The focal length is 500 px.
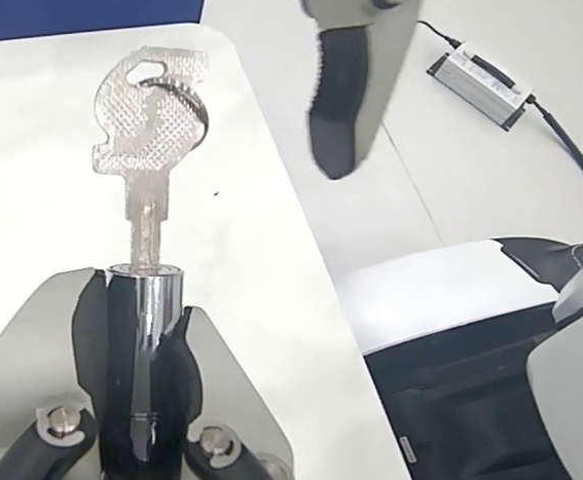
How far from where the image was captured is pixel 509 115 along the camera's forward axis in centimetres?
167.5

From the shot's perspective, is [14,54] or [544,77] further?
[544,77]

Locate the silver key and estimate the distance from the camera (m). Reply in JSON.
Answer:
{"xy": [150, 119], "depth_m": 0.110}

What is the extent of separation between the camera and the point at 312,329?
456 mm

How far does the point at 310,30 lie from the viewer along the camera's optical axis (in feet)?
5.487

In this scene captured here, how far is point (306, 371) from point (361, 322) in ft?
1.269

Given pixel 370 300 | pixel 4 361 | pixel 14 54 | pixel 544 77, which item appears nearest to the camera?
pixel 4 361

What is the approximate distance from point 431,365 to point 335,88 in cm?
79.1

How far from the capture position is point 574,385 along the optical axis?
427 millimetres

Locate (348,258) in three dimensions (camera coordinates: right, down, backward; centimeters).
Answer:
(13.4, 4.8, -129.9)

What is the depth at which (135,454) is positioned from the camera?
101 millimetres

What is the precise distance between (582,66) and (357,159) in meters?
2.135

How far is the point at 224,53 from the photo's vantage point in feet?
1.954

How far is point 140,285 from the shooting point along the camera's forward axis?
0.106m

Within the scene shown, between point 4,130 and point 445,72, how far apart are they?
148.2 centimetres

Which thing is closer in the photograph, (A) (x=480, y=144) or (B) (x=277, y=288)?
(B) (x=277, y=288)

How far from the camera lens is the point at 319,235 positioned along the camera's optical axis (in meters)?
1.302

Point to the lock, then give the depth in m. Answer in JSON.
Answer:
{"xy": [149, 342], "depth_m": 0.104}

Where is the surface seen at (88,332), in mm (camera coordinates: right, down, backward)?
(-42, 19, -97)
